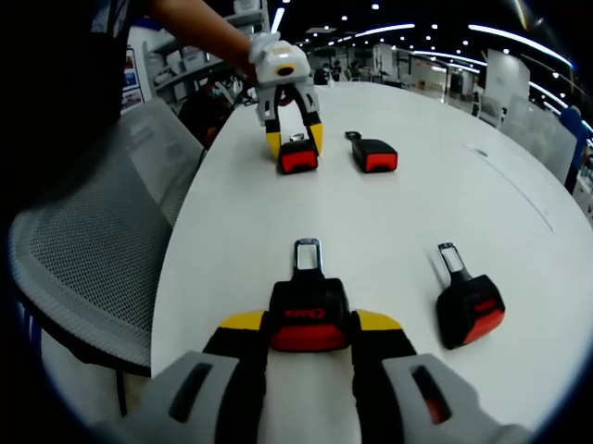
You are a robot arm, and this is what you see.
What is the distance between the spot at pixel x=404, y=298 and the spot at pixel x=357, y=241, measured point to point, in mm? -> 64
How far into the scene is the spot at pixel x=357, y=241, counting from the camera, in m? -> 0.167
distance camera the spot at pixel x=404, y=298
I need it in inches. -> 4.9
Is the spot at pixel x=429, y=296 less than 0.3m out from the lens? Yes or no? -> Yes
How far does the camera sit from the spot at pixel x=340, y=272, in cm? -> 14.8
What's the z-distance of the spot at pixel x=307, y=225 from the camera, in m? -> 0.188
